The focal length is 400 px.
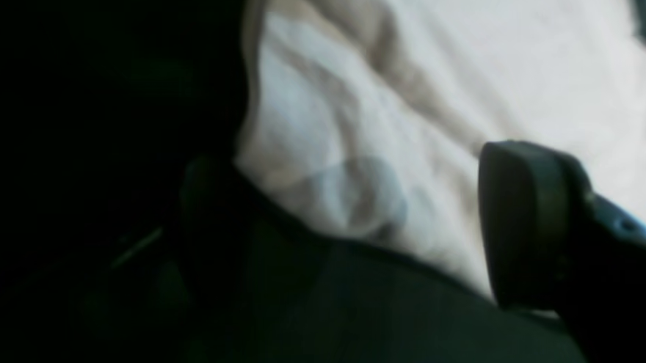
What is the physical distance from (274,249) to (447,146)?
0.089 meters

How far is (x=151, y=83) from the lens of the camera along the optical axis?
0.107m

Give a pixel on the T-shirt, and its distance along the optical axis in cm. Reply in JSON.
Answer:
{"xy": [411, 65], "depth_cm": 15.7}

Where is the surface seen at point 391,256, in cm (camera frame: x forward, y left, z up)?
(15.3, -2.7, -2.9)

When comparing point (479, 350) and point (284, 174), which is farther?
point (479, 350)

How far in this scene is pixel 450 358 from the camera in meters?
0.172

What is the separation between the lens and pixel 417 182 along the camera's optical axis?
0.156m

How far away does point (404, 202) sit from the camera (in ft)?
0.489

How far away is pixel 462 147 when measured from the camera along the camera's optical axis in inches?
6.87

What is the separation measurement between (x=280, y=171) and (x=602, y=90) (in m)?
0.319

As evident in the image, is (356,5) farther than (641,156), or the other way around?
(641,156)

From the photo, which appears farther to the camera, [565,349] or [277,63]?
[565,349]

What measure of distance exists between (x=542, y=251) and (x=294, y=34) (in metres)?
0.096

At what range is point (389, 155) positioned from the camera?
145mm

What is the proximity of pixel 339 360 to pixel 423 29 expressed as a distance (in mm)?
133

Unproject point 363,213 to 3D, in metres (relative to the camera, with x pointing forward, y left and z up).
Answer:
(0.140, -0.015, -0.011)

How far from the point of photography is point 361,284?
0.144 m

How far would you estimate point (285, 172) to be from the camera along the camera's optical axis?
12.4 cm
